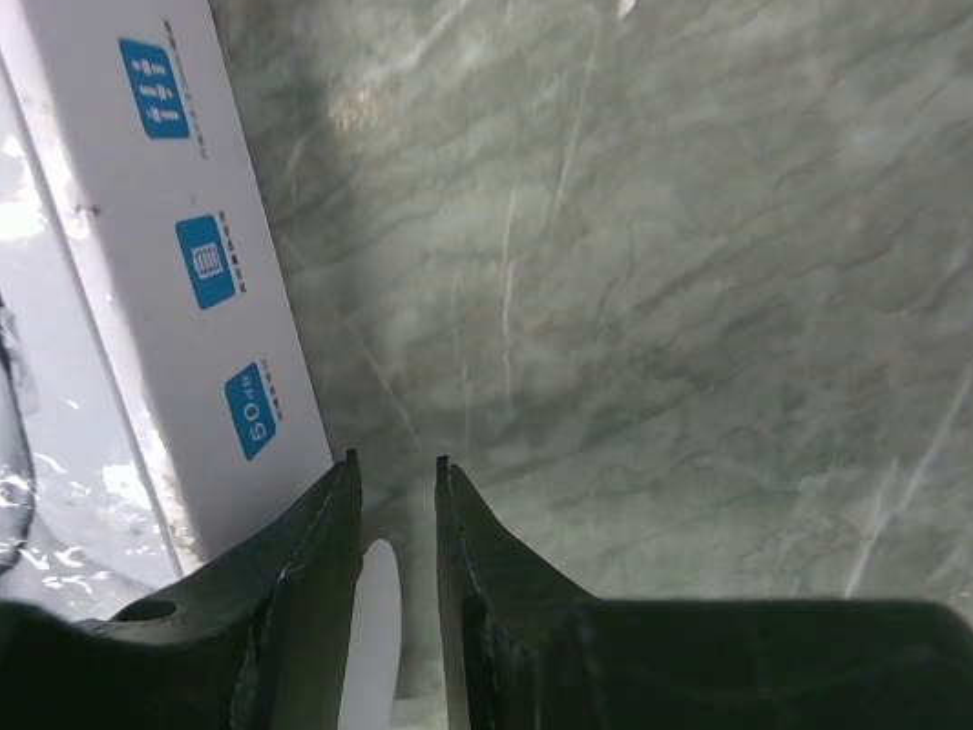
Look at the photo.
Check the distance from my fingertips to the box at (x=68, y=395). (Unit: millimetres) Roughly is fine. Format: JSON
Answer:
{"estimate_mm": 66}
